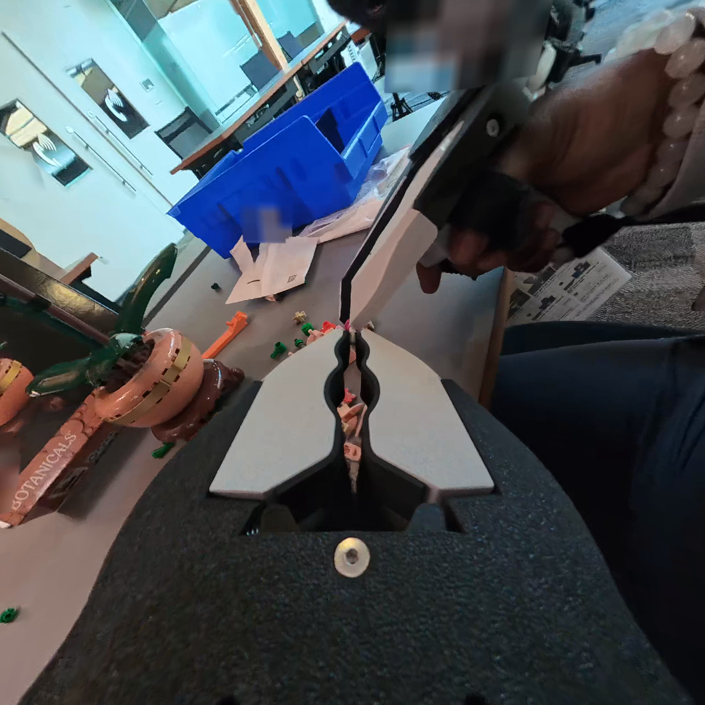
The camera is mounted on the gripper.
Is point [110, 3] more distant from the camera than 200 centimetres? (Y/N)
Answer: Y
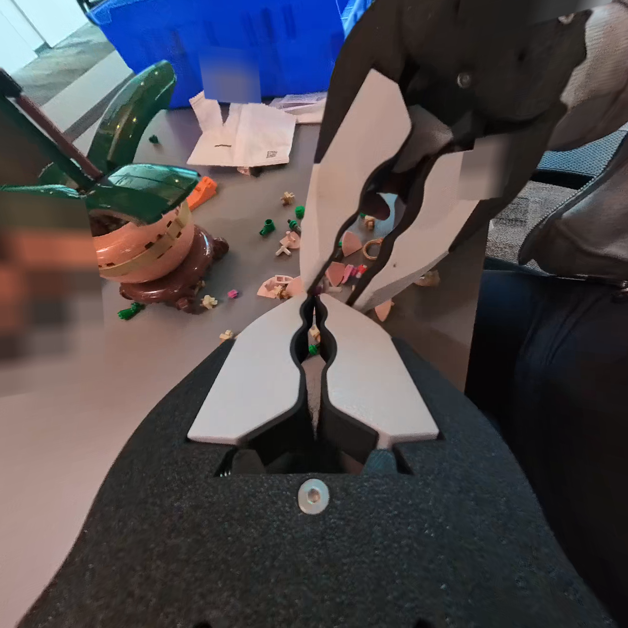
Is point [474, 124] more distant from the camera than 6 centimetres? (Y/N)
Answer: Y
